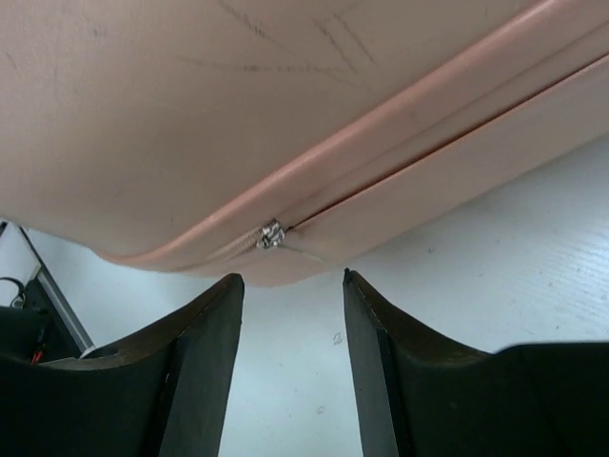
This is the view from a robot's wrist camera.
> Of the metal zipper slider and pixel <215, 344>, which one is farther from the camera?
the metal zipper slider
